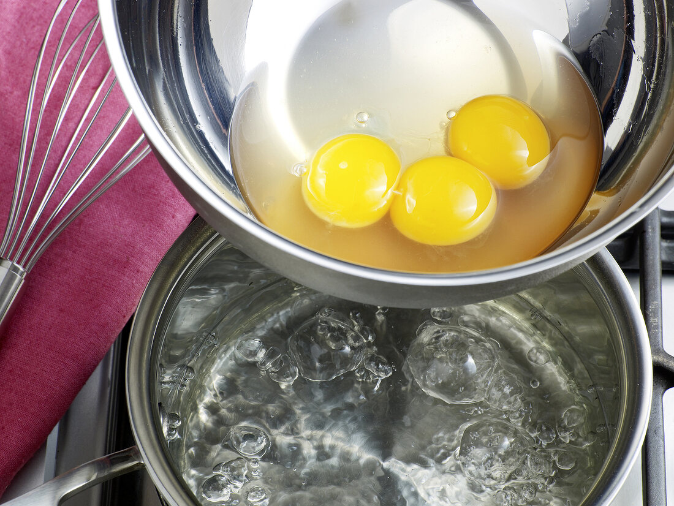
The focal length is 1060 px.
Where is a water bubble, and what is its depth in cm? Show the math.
Location: (451, 363)
Opposite edges: (410, 345), (489, 380)
Apparent span = sqrt((489 - 410)^2 + (380 - 345)^2) = 86 px
Real span ≈ 3.9 cm
Depth = focal length * real span / apparent span = 1060 * 3.9 / 86 = 48.1 cm
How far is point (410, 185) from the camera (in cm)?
40.7
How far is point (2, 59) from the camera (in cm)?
51.6
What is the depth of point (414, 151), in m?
0.415
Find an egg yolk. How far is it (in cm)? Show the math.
Location: (443, 202)
Opposite edges: (391, 206), (496, 196)
Apparent span = sqrt((496 - 391)^2 + (206 - 196)^2) = 105 px
Real span ≈ 4.0 cm
Depth = focal length * real span / apparent span = 1060 * 4.0 / 105 = 40.4 cm
